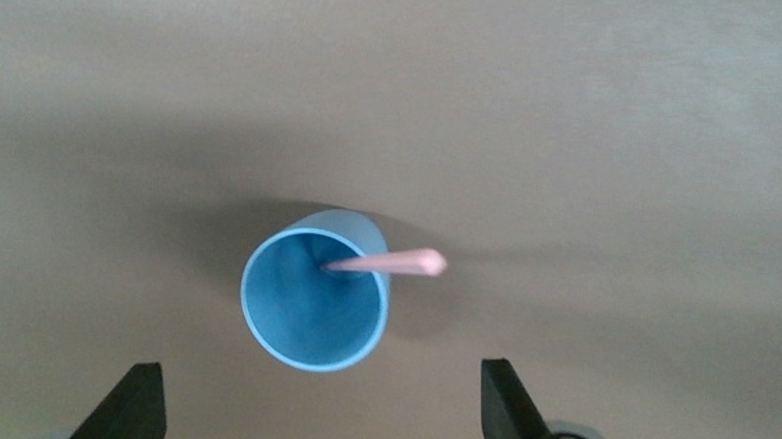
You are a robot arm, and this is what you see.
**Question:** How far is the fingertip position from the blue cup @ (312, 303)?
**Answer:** around 19.3 cm

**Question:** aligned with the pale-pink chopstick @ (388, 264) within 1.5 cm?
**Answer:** no

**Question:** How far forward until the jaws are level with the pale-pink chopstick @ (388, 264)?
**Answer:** around 12.1 cm

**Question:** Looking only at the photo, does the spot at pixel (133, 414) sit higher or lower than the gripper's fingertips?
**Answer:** lower

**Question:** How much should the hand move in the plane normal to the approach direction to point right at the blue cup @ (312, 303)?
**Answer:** 1.9 cm to the left, then 4.8 cm down

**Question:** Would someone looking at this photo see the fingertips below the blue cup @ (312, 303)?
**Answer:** yes

